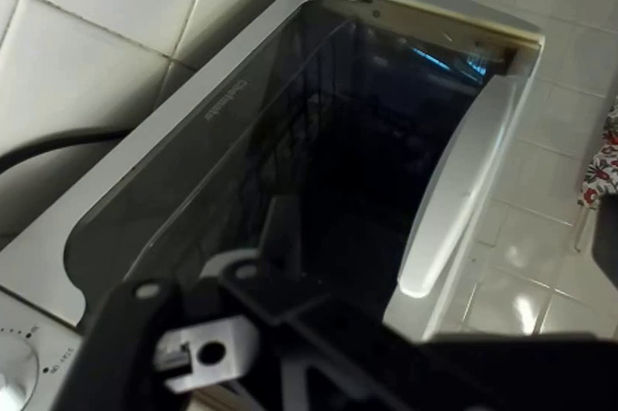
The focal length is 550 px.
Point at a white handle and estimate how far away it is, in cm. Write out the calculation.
Pixel: (457, 180)
Opposite edges: (433, 174), (477, 194)
Apparent size = sqrt((477 - 433)**2 + (194 - 174)**2) = 48 px
Physical size ~ 2.1 cm
Depth = focal length * physical size / apparent size = 550 * 2.1 / 48 = 24.1 cm
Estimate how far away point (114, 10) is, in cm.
27.9
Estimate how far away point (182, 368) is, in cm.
11.1
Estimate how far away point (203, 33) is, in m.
0.353
